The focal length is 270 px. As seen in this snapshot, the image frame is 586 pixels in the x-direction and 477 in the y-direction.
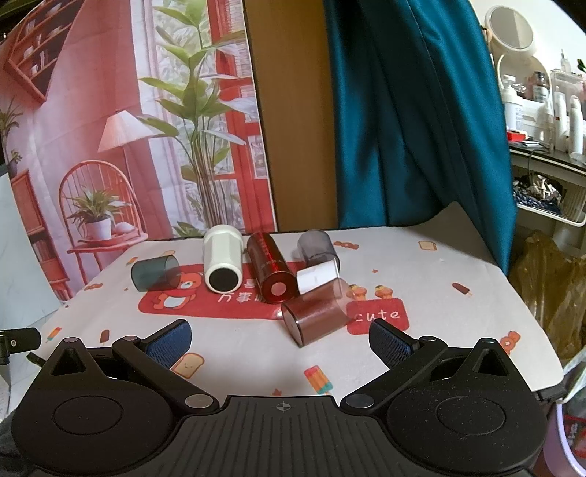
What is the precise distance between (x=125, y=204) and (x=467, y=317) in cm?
108.3

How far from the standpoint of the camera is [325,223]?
785 millimetres

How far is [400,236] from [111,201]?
3.269 feet

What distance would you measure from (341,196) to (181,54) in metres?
0.687

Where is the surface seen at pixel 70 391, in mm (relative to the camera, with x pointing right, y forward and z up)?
(-55, 48, -34)

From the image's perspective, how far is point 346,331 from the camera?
0.383m

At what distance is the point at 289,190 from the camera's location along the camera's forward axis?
83.9 centimetres

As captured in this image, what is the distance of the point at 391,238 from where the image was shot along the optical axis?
0.613m

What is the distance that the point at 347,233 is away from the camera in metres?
0.666

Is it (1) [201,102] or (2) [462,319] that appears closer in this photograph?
(2) [462,319]

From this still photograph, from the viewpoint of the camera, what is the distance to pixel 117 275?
628 mm

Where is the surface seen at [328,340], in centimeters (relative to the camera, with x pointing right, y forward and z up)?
(6.3, 37.1, -11.7)

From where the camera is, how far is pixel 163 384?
62 millimetres

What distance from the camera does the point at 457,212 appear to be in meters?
0.556

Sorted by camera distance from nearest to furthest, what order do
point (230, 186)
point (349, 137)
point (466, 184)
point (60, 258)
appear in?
point (466, 184), point (349, 137), point (230, 186), point (60, 258)

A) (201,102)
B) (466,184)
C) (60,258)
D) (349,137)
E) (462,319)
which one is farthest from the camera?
(60,258)

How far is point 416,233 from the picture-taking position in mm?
621

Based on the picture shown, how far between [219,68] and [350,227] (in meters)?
0.639

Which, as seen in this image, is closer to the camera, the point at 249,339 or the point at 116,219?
the point at 249,339

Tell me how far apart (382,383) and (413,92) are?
21.31 inches

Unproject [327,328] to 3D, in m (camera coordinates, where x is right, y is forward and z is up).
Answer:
(0.060, 0.359, -0.096)

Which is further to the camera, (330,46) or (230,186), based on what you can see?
(230,186)

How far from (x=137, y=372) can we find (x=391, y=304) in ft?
1.351
